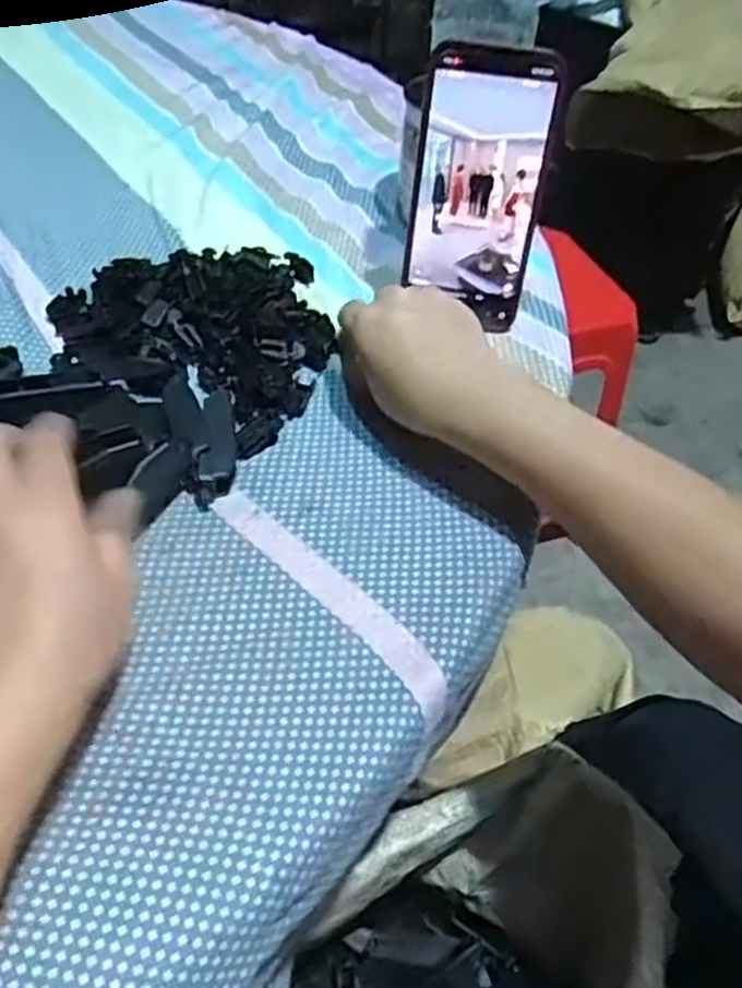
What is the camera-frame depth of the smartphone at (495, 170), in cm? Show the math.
Edge pixels: (525, 49), (487, 332)
Physical span parallel to the image plane ≈ 17.0 cm
Span in the image = sqrt((525 - 487)^2 + (332 - 49)^2) = 286 px
Focal length ≈ 770 px
Distance from the camera = focal length * physical span / span in the image = 770 * 17.0 / 286 = 45.8 cm
